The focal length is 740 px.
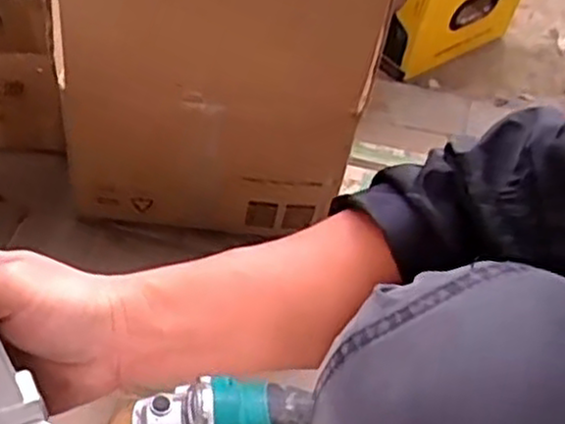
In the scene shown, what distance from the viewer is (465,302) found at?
0.288m

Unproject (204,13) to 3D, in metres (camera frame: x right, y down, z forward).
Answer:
(-0.068, -0.171, 0.636)

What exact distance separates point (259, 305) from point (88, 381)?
0.304 ft

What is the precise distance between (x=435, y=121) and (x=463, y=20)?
0.208 metres

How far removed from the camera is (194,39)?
660 mm

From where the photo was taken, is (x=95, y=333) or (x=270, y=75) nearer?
(x=95, y=333)

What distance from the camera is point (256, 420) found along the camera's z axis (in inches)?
24.56

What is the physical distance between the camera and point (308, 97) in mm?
723

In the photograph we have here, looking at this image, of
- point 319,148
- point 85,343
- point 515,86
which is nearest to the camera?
point 85,343

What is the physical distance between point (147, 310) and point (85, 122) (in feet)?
1.406

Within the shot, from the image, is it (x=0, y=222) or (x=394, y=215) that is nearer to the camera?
(x=394, y=215)

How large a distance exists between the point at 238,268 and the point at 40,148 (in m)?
0.639

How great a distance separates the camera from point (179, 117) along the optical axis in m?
0.736

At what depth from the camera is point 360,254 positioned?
388mm

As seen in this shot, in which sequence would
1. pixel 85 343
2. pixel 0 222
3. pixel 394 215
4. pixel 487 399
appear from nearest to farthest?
pixel 487 399 < pixel 85 343 < pixel 394 215 < pixel 0 222

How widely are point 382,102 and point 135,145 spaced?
0.459 metres

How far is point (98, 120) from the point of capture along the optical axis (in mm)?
736

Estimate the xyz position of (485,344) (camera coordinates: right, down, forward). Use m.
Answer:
(0.068, 0.046, 0.271)

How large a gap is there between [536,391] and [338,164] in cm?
53.1

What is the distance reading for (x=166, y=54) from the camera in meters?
0.675

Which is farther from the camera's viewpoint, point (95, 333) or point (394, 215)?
point (394, 215)

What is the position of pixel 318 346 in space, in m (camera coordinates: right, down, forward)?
(0.017, 0.068, 0.385)

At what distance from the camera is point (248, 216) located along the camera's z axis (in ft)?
2.768
